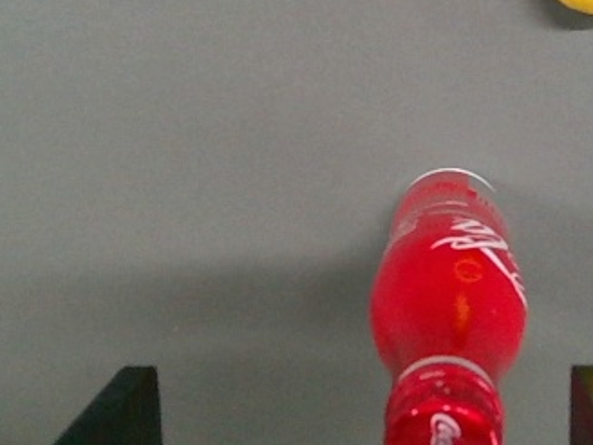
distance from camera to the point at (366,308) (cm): 35
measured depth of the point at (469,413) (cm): 15
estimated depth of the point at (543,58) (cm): 30
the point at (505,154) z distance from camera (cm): 32
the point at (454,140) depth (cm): 32
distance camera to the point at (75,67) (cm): 35
